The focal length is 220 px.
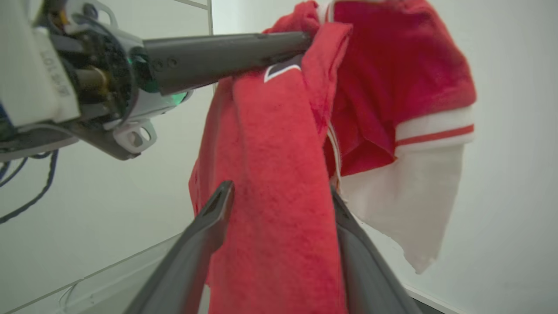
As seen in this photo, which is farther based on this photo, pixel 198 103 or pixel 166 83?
pixel 198 103

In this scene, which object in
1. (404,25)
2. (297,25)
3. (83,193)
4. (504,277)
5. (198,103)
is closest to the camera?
(404,25)

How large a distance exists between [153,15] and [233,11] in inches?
11.44

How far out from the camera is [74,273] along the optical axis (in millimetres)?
577

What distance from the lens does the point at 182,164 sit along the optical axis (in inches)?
29.30

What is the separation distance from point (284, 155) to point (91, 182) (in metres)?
0.697

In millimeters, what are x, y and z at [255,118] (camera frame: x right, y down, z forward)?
(-10, -18, 101)

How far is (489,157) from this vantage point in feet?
1.376

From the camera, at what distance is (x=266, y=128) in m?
0.097

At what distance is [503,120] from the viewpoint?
1.287 feet

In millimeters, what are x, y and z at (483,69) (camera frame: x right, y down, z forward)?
(402, -172, 393)

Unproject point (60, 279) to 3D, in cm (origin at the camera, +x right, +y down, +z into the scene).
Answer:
(-59.7, 33.7, 54.9)

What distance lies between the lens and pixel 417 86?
0.107m

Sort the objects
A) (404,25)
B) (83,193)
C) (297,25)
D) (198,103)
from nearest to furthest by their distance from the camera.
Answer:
1. (404,25)
2. (297,25)
3. (83,193)
4. (198,103)

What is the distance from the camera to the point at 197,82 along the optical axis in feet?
0.353

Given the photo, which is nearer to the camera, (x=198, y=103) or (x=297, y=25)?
(x=297, y=25)

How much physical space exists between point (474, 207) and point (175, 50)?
2.040 ft

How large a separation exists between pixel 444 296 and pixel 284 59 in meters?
0.737

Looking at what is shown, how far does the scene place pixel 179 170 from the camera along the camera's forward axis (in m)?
0.739

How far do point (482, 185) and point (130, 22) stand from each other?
0.937 metres

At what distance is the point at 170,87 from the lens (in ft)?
0.343

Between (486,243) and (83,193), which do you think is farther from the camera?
(83,193)

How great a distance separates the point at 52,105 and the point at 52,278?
2.533 ft
